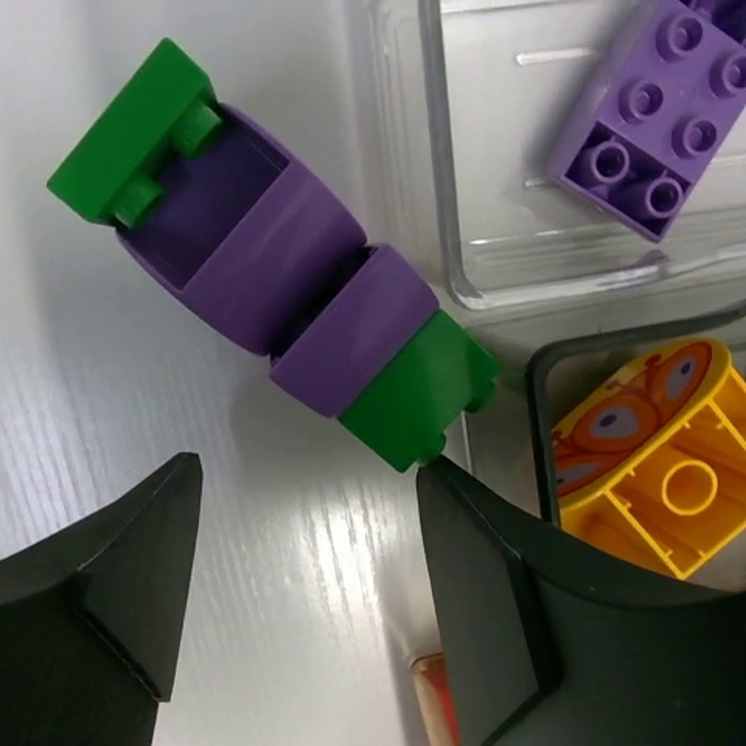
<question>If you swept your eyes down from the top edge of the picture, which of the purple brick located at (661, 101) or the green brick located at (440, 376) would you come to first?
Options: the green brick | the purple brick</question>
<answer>the purple brick</answer>
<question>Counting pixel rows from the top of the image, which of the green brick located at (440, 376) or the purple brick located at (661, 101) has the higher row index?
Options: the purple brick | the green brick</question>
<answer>the green brick</answer>
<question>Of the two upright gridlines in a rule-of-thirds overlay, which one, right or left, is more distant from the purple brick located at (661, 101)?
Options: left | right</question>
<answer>left</answer>
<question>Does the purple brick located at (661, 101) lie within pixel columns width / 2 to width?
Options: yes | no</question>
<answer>yes</answer>
